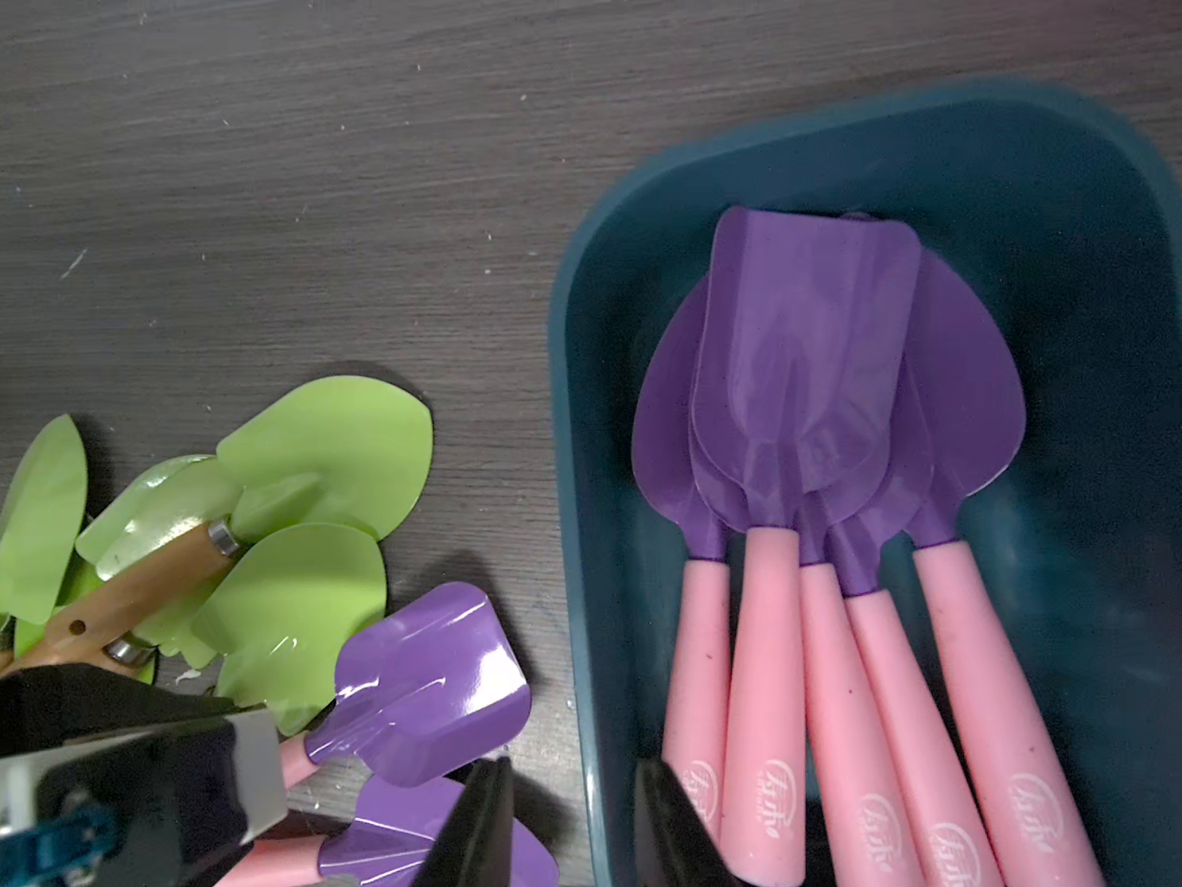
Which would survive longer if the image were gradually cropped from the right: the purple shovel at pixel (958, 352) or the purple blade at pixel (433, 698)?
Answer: The purple blade
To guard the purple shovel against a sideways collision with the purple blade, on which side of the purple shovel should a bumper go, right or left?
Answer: Left
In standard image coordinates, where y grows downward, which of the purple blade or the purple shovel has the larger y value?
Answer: The purple blade
